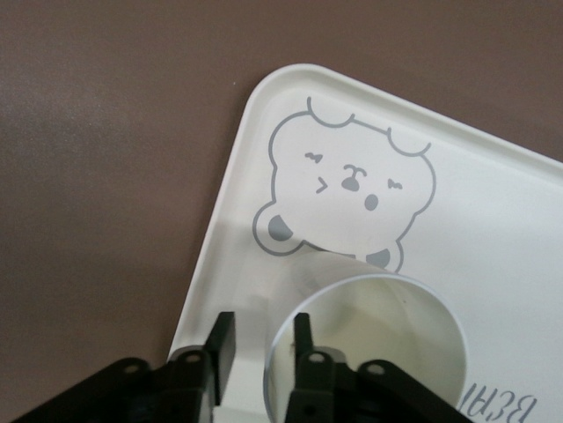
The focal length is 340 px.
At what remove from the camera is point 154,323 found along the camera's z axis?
0.194 metres

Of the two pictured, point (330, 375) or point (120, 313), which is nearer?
point (330, 375)

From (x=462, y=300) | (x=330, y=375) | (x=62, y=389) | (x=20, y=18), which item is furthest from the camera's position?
(x=462, y=300)

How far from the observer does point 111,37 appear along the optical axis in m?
0.176

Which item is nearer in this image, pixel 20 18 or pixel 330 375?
pixel 330 375

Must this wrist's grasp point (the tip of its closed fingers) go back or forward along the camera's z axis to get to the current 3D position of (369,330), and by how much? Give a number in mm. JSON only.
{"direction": "forward", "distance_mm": 23}

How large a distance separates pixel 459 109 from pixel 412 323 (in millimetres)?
131

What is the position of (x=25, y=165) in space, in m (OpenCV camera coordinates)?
(-0.135, -0.026, 0.177)

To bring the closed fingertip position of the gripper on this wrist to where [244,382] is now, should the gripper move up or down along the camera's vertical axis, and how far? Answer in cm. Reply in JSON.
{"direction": "down", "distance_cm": 3.6}

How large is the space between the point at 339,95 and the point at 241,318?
5.43 inches

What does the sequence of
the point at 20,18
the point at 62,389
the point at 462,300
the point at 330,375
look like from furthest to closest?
the point at 462,300 → the point at 62,389 → the point at 20,18 → the point at 330,375

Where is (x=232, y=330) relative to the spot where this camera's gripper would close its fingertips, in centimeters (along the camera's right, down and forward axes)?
(-1.3, -1.0, -0.8)

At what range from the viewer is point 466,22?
200 millimetres

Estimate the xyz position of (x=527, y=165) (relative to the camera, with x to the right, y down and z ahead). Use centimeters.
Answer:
(15.0, -3.1, 20.9)

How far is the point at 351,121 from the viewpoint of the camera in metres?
0.193

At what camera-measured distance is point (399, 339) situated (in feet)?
0.559

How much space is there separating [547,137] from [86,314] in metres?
0.297

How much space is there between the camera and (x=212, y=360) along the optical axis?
0.407 ft

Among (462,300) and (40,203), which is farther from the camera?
(462,300)

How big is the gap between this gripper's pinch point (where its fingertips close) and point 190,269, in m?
0.061

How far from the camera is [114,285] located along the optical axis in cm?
18.9

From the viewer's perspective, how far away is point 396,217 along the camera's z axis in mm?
203

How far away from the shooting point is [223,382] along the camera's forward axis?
135 millimetres

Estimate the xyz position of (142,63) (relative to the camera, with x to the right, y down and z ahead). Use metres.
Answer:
(-0.075, -0.081, 0.179)

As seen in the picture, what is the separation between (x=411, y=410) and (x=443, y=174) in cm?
15.0

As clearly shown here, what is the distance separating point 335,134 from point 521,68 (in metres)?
0.125

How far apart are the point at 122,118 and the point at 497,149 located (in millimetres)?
216
